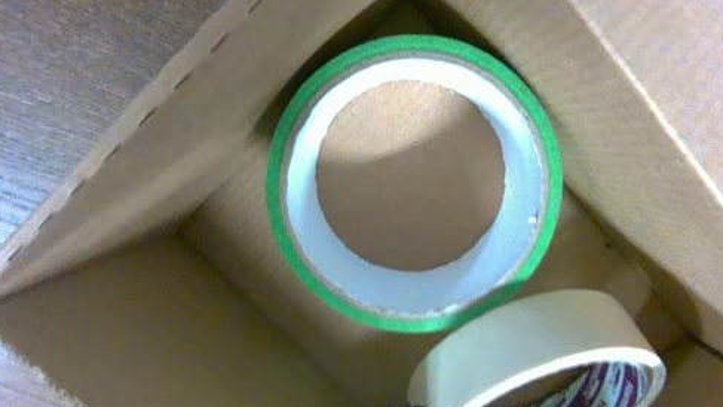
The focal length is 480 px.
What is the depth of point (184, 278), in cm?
18.4
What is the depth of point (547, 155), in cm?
15.9
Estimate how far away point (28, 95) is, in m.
0.188
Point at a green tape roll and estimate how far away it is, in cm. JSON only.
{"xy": [401, 302], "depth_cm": 17.7}
